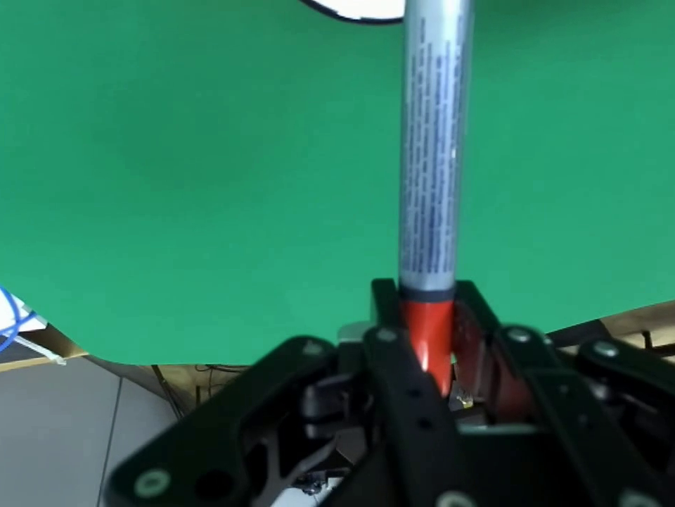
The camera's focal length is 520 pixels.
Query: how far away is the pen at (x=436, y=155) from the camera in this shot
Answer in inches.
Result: 5.6 in.
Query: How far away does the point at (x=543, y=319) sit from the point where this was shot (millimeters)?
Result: 587 mm.
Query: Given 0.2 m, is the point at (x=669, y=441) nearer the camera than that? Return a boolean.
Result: True
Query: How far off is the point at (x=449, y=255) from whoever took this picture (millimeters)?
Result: 154 mm.
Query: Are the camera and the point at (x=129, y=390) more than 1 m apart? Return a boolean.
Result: True
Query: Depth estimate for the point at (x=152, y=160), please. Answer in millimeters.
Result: 367 mm.
